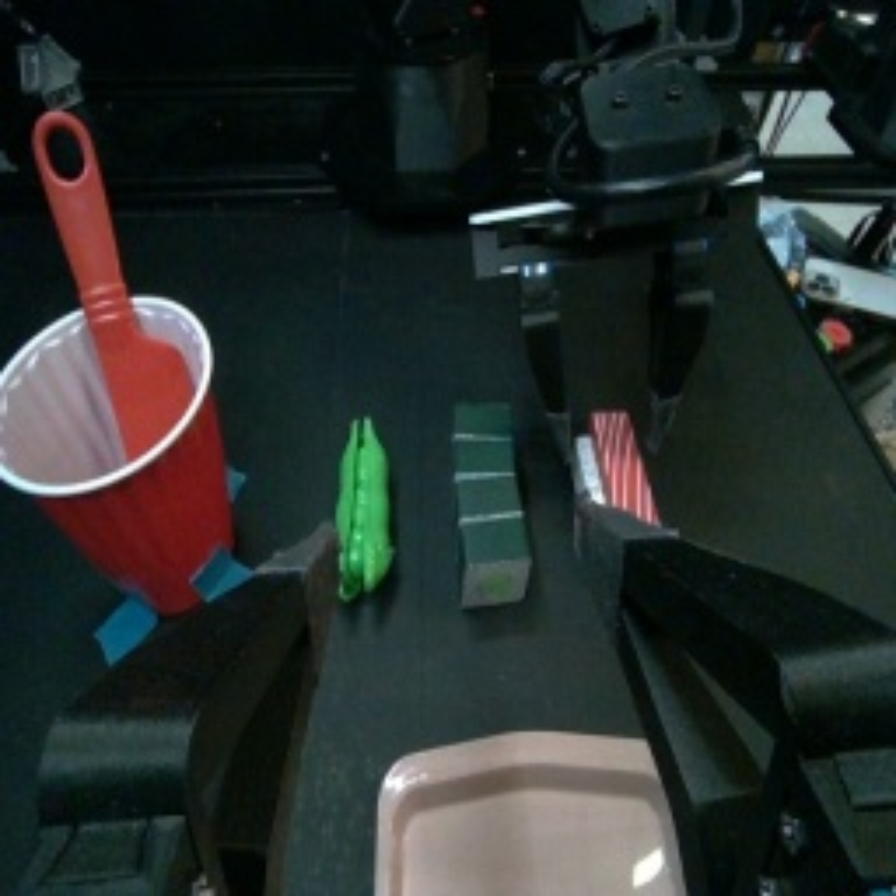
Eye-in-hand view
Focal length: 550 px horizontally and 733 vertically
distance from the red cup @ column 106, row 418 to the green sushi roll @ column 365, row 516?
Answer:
15.9 centimetres
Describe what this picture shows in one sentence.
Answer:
Robot grippers reach over a dark table holding a green pea pod toy, a dark green segmented block, a red and white striped item, a pinkish-beige tray, and a red cup with a red utensil in it.
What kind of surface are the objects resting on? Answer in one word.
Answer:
Table
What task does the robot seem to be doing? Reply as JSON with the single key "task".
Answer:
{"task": "picking up toy food items, possibly to place them on the tray"}
